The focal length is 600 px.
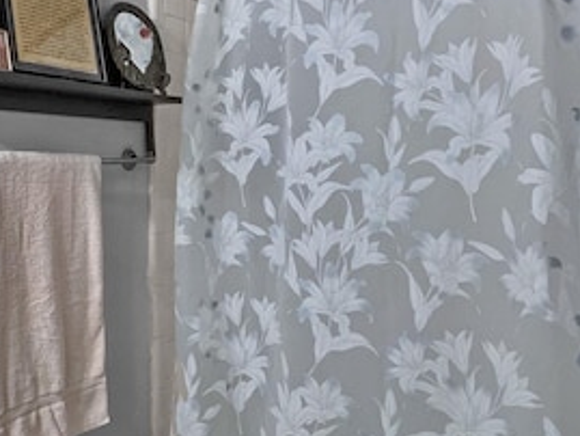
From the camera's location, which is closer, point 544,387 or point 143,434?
point 544,387

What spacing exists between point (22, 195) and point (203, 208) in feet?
1.77

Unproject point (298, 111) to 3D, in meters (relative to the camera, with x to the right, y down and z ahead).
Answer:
(0.01, -0.25, 1.46)

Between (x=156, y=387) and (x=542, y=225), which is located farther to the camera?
(x=156, y=387)

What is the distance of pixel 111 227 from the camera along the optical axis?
1.51 metres

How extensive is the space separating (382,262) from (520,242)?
0.87 ft

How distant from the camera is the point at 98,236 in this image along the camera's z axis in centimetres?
135

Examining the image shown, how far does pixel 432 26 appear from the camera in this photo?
4.33 feet

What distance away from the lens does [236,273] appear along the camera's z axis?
5.11ft

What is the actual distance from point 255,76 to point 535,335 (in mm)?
815

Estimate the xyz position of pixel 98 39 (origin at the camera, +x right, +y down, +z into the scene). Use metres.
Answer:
(-0.46, -0.42, 1.36)

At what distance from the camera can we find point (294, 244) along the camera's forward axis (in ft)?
4.85

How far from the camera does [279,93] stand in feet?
4.87

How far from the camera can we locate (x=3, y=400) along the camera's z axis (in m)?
1.13

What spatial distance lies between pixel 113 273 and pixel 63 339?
0.92ft

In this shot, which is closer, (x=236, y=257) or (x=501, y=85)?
(x=501, y=85)

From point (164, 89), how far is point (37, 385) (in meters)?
0.84

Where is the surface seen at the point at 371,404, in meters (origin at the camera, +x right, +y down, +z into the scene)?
(0.16, 0.41, 1.43)

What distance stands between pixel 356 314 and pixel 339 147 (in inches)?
14.7

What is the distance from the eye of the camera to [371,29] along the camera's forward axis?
4.52ft

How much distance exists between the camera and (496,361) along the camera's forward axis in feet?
4.31
